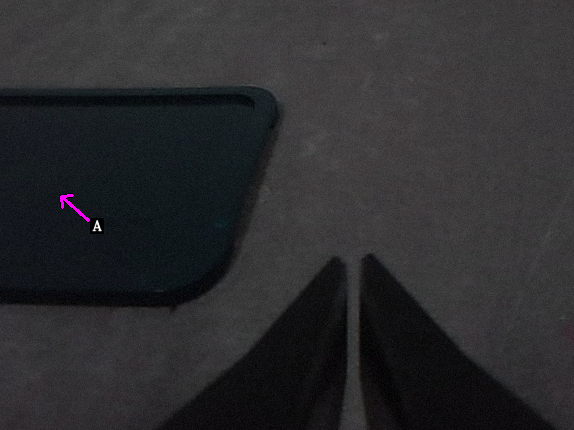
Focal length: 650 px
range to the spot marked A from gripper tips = 25cm
